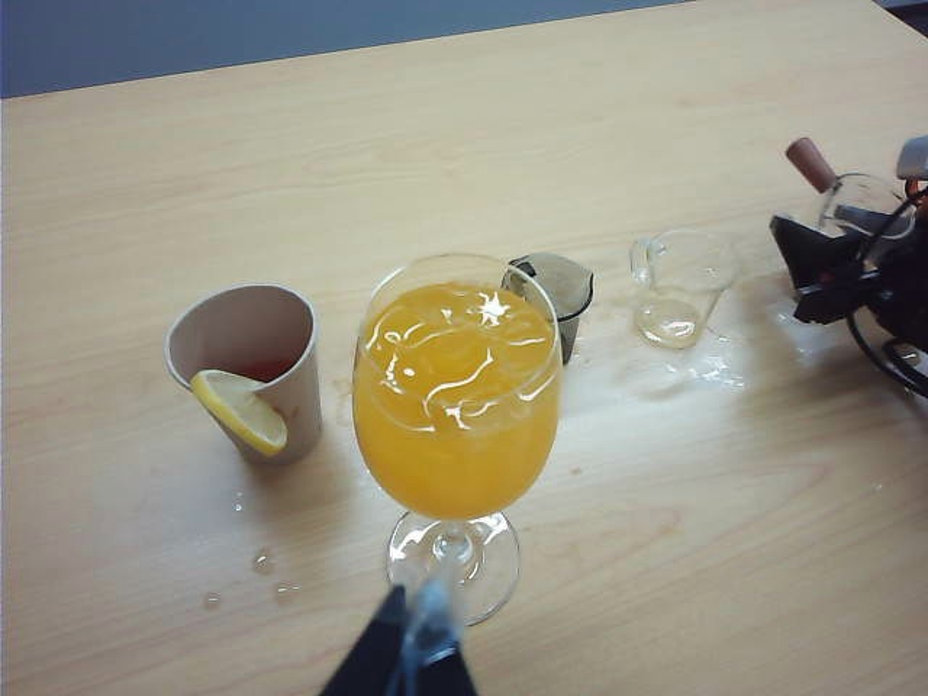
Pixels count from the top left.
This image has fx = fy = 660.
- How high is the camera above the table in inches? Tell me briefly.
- The camera is 14.2 in above the table.
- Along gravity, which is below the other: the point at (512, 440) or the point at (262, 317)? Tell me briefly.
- The one that's lower is the point at (262, 317).
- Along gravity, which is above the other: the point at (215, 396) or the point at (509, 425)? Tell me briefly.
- Of the point at (215, 396) and the point at (509, 425), the point at (509, 425) is higher.
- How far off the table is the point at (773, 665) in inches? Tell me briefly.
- Relative to the table, the height of the point at (773, 665) is 0.0 in.
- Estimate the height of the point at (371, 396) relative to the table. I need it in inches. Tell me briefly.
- Relative to the table, the height of the point at (371, 396) is 7.0 in.
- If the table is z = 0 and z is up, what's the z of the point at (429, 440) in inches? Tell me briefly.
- Relative to the table, the height of the point at (429, 440) is 6.9 in.
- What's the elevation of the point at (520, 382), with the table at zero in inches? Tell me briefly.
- Relative to the table, the height of the point at (520, 382) is 7.3 in.
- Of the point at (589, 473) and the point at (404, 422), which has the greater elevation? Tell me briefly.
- Of the point at (589, 473) and the point at (404, 422), the point at (404, 422) is higher.
